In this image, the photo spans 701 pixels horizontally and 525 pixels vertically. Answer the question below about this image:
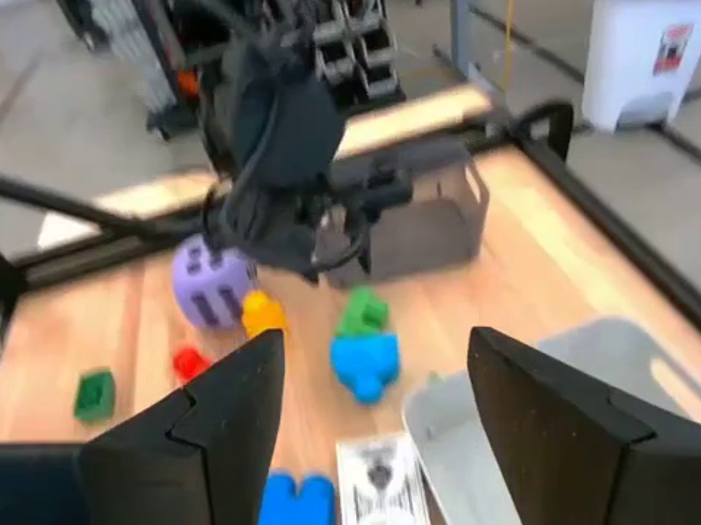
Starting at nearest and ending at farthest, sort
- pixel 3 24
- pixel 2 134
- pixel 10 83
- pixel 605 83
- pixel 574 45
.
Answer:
pixel 605 83 < pixel 574 45 < pixel 2 134 < pixel 10 83 < pixel 3 24

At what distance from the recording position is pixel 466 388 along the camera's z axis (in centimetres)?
37.1

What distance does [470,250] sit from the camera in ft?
1.683

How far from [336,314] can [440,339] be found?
0.114 metres

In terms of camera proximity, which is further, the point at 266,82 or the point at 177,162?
the point at 177,162

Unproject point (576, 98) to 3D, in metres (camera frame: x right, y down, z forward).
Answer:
(1.031, -0.751, 2.200)

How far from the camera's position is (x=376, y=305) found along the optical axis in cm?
48.9

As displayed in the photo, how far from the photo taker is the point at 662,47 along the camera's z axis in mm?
1752

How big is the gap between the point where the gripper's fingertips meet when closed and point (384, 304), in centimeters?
39.2

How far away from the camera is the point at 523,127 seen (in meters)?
0.650

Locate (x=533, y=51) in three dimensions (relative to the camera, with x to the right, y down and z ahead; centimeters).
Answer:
(98.7, -113.8, 258.5)

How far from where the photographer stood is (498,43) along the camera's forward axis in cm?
273.3

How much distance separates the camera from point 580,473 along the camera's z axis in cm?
6.7

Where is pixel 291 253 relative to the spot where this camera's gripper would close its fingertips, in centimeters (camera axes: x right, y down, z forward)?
(-4.7, -2.6, 21.8)

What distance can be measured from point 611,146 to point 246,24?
2059mm

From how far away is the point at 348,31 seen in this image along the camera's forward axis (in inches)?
79.91

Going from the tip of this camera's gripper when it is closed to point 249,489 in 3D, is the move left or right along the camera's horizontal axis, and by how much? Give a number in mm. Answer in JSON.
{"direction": "left", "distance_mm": 22}

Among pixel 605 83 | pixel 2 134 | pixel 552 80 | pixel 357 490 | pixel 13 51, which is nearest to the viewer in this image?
pixel 357 490

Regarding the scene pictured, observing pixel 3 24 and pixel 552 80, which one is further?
pixel 3 24

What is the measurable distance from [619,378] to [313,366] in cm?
26.9

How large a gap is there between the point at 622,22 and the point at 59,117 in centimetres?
316.0

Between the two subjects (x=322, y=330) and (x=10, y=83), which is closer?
(x=322, y=330)

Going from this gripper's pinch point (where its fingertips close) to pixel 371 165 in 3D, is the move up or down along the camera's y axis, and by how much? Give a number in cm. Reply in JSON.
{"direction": "up", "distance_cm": 9.4}

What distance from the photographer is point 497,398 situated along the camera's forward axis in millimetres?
91

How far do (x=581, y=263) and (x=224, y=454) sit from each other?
1.694ft

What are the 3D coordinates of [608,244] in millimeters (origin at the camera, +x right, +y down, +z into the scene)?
(277, -19, 519)

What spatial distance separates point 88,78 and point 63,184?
146.3cm
